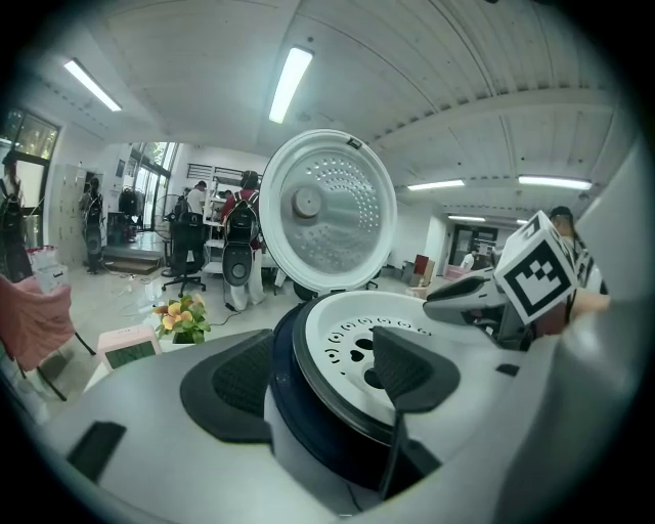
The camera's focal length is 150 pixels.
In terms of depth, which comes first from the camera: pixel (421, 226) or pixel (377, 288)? pixel (377, 288)
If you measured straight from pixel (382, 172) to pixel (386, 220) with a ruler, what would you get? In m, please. 0.10 m
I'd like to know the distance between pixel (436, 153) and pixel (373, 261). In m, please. 3.21 m
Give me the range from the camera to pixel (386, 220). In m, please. 0.31 m
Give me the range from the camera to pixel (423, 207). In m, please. 4.50 m
